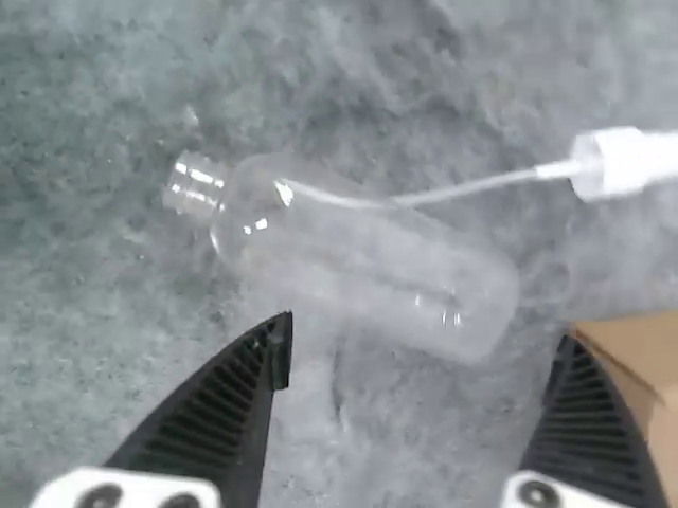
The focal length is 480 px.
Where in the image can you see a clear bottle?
[349,254]

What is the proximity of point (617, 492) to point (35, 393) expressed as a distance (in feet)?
0.613

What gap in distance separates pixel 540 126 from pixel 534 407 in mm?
118

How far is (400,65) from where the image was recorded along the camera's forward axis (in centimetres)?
15.7

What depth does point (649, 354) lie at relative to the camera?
0.172 meters

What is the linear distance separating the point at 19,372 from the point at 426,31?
185 millimetres

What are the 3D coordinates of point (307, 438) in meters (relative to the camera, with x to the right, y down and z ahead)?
(-0.017, 0.075, 0.196)

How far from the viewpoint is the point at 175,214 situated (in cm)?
16.2

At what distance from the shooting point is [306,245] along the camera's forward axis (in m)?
0.171

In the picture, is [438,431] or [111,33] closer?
[111,33]

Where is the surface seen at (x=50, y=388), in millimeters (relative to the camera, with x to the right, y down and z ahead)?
(-109, 49, 176)

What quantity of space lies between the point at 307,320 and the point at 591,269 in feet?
0.370

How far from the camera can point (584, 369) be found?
11.0 centimetres

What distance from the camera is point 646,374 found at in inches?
6.33

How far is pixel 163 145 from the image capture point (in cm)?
15.6

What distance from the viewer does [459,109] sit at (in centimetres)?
16.4
